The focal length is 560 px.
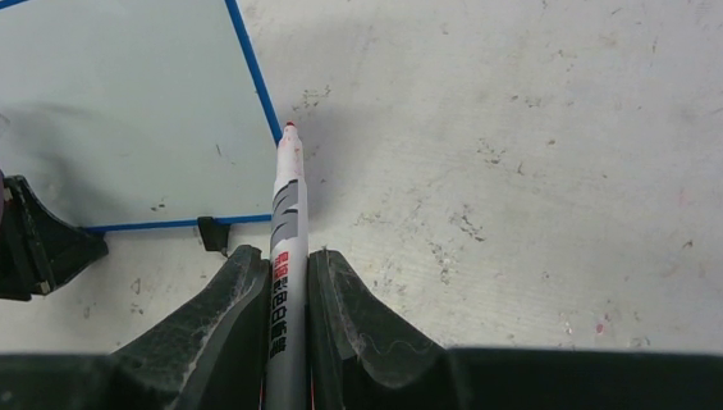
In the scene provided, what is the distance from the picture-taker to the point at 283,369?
0.109 m

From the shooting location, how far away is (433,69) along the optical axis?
46.4 centimetres

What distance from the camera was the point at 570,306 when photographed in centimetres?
37.5

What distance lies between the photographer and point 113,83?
0.400 meters

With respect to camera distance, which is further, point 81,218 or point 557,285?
point 81,218

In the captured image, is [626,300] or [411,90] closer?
[626,300]

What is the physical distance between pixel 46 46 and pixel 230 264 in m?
0.368

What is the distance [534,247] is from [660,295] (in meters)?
0.078

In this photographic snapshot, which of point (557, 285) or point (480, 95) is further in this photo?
point (480, 95)

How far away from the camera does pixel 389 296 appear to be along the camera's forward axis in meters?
0.414

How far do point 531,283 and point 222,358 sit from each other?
340 mm

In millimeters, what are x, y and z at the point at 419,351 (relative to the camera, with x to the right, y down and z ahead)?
(8, 20, 79)

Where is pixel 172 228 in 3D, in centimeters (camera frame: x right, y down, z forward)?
(-17.5, 2.2, 49.7)

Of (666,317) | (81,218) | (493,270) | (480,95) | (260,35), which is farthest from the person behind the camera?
(260,35)

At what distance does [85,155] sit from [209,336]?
16.82 inches

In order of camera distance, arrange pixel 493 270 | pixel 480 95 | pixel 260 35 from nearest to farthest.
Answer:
pixel 493 270, pixel 480 95, pixel 260 35

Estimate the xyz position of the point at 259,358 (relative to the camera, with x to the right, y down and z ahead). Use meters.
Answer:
(-0.020, 0.029, 0.105)

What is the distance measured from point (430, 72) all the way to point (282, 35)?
0.158 m

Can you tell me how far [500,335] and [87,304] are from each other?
370 millimetres

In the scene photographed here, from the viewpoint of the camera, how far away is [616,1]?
1.420 ft

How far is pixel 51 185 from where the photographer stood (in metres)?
0.477

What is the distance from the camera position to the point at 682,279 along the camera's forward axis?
14.20 inches

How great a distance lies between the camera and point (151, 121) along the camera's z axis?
413mm
